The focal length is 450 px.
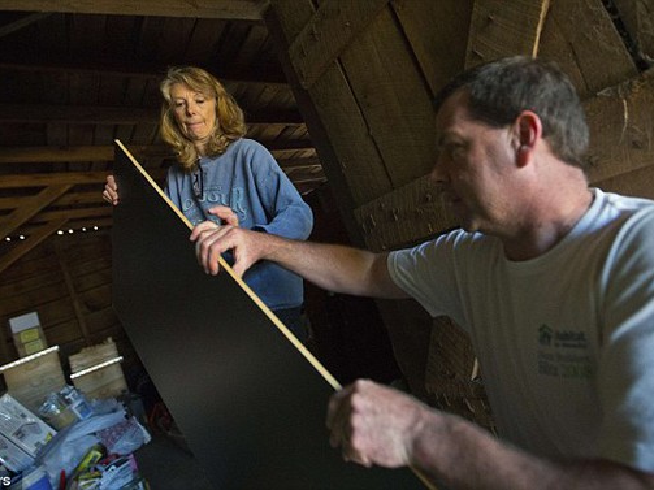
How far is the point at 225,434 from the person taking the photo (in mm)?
1230

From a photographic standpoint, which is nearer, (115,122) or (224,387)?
(224,387)

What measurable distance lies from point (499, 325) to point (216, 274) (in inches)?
27.5

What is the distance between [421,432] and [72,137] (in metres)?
4.70

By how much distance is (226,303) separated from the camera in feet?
3.72

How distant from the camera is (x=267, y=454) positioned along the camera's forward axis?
108 centimetres

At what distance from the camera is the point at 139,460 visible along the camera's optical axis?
13.8 ft

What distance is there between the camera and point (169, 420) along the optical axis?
4.83 m

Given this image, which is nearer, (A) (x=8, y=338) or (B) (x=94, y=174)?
(B) (x=94, y=174)

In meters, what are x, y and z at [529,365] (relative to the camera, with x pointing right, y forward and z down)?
(0.42, 0.95, 0.25)

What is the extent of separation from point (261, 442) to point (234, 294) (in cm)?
36

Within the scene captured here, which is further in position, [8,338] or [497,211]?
[8,338]

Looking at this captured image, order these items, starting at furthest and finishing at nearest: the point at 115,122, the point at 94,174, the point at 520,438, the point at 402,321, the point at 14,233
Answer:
1. the point at 14,233
2. the point at 94,174
3. the point at 115,122
4. the point at 402,321
5. the point at 520,438

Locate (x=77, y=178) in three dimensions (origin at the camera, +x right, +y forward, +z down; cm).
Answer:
(-274, 496, -73)

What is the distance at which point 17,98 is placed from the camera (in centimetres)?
343

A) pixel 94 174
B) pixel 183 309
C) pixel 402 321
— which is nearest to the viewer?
pixel 183 309

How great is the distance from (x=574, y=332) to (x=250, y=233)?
883 millimetres

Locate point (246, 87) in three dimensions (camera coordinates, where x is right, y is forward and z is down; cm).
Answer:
(-71, 396, -137)

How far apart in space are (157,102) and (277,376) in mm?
3708

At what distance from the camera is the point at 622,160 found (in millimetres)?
1049

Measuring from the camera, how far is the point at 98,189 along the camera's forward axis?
19.7 feet

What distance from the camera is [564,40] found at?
1.12m

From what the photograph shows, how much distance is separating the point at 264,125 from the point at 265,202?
337 centimetres
